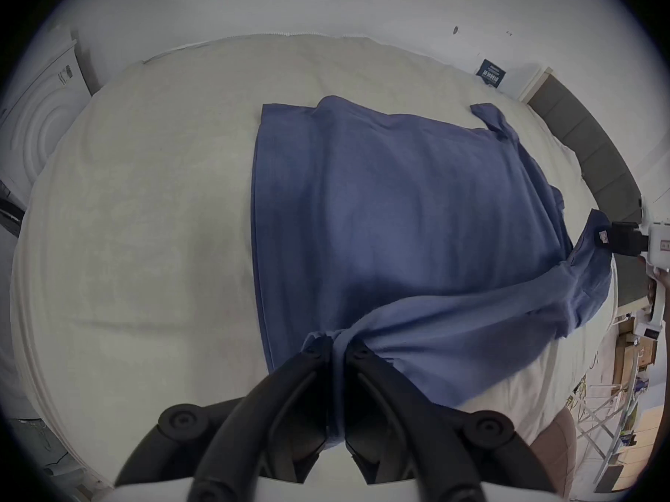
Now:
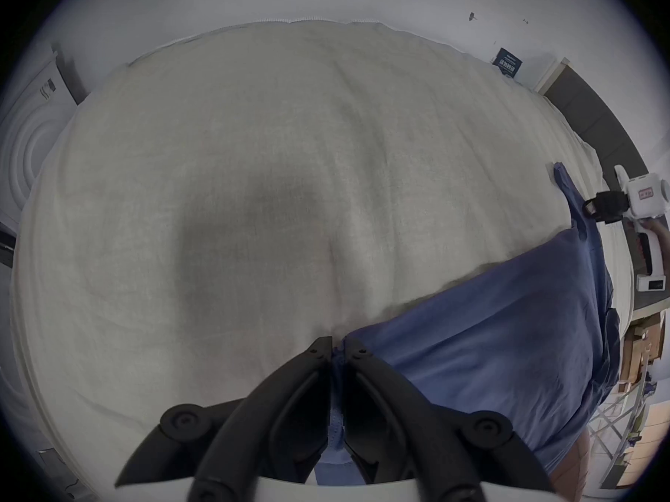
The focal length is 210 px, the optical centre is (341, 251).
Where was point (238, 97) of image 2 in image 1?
[242, 99]
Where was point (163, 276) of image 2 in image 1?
[179, 211]
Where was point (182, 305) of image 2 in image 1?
[190, 228]
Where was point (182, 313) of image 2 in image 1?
[189, 234]
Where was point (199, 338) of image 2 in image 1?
[198, 250]
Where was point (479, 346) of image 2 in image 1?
[414, 274]
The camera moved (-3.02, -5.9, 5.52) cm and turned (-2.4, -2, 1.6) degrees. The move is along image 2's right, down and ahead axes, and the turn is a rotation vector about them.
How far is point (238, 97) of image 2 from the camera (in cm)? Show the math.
Same point in image 1: (242, 99)
Lens distortion: too large to triangulate
Estimated depth ≈ 17.1 cm
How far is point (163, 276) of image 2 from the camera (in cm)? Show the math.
Same point in image 1: (179, 211)
Lens distortion: too large to triangulate
Estimated depth ≈ 11.1 cm
